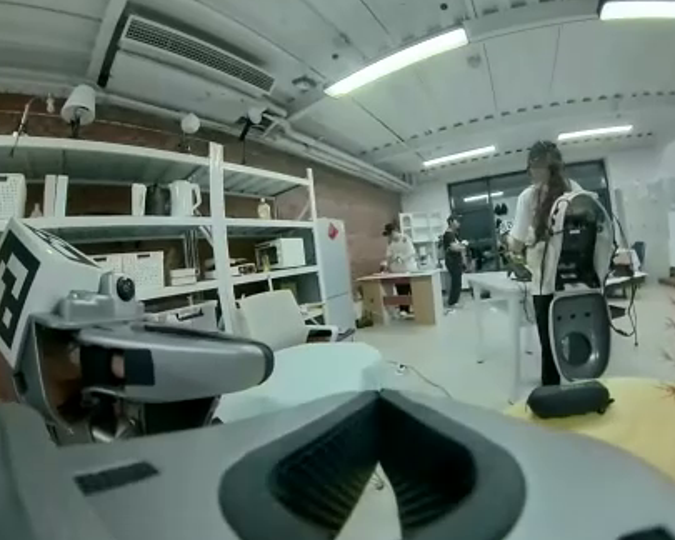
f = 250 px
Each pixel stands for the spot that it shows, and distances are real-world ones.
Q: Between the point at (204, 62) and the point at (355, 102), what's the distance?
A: 1.72 meters
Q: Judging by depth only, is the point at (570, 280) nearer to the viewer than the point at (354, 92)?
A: yes
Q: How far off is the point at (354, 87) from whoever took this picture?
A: 1.82 meters
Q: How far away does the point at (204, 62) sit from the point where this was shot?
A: 1.46 meters
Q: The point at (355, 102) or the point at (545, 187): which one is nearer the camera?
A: the point at (545, 187)
